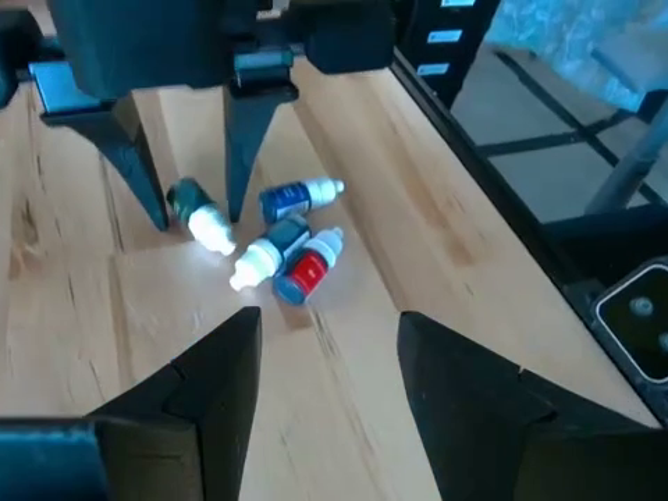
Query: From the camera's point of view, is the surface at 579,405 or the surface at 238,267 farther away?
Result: The surface at 238,267.
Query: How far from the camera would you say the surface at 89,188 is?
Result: About 24.4 cm.
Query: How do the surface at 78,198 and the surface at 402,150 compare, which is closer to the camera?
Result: The surface at 78,198.
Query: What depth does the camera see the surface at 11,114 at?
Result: About 26.9 cm.
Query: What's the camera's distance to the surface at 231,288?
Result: About 22.1 cm.
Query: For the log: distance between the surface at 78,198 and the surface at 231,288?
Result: About 10.3 cm.
